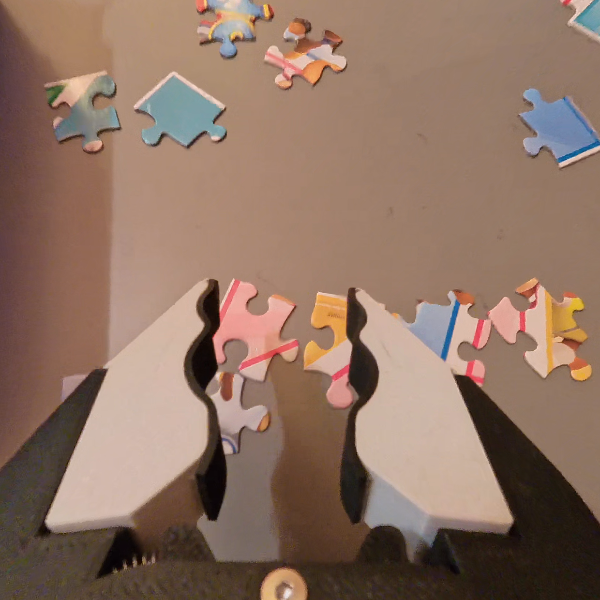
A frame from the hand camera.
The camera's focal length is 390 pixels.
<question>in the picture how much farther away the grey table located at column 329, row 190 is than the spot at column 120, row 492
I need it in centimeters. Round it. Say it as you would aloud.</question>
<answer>fifteen centimetres</answer>
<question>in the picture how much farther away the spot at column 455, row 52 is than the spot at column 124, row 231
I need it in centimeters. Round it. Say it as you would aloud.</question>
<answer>five centimetres</answer>
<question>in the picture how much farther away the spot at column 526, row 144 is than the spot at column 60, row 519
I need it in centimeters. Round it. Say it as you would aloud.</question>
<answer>seventeen centimetres</answer>
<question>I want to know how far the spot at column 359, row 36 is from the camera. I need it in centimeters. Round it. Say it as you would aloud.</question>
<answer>twenty-five centimetres</answer>
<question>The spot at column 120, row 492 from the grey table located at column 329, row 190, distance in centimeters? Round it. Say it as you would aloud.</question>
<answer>eighteen centimetres</answer>
